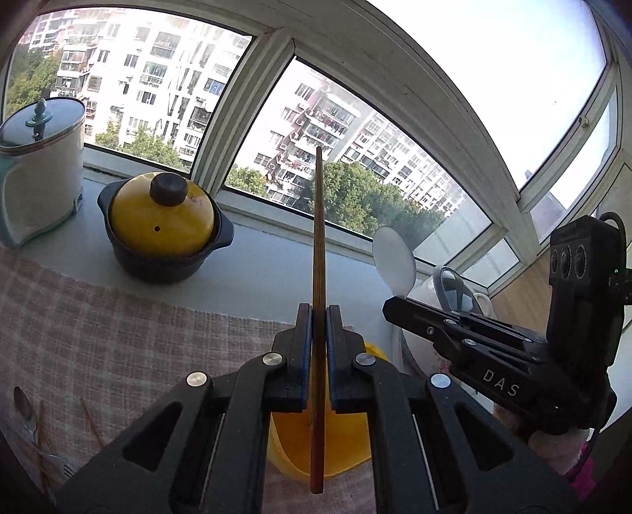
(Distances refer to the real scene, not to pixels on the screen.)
Straight-line distance, point (x=123, y=201) to point (x=222, y=387): 27.5 cm.
Straight-line distance, point (x=250, y=68) to point (x=348, y=352): 36.9 cm.
Straight-line distance, point (x=450, y=326) to point (x=418, y=369): 38.3 cm.
Of the two, point (x=450, y=326) and point (x=348, y=352), the farther is point (x=450, y=326).
